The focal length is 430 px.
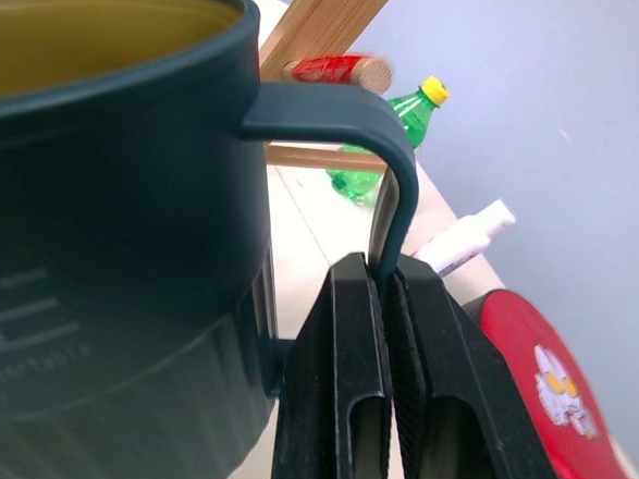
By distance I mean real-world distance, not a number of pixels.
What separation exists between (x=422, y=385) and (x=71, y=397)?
56 mm

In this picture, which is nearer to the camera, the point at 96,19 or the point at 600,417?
the point at 96,19

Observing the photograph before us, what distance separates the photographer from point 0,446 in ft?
0.243

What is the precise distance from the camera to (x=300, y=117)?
6.5 cm

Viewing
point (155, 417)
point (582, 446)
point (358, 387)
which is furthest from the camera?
point (582, 446)

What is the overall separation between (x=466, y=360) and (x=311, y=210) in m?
0.344

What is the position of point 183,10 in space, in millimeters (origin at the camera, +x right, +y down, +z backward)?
(-30, -50, -94)

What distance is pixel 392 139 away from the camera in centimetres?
6.4

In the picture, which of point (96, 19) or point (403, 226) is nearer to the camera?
point (403, 226)

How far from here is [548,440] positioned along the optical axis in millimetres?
290

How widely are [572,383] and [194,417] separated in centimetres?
39.0

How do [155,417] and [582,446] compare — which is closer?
[155,417]

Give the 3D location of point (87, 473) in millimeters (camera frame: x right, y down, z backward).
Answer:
(-46, 46, -84)

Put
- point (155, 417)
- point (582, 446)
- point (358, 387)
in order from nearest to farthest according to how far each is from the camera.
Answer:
point (358, 387), point (155, 417), point (582, 446)

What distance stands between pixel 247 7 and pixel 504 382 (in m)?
0.074

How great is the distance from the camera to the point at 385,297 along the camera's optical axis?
8.1 cm

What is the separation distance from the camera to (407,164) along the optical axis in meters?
0.066

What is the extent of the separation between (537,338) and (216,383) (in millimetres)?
372

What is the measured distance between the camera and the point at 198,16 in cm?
9.2

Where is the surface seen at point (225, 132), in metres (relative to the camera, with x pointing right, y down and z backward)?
(-0.014, -0.016, -0.063)

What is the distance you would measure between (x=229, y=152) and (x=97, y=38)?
0.212 ft

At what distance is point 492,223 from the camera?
377 mm

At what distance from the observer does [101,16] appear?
0.329ft
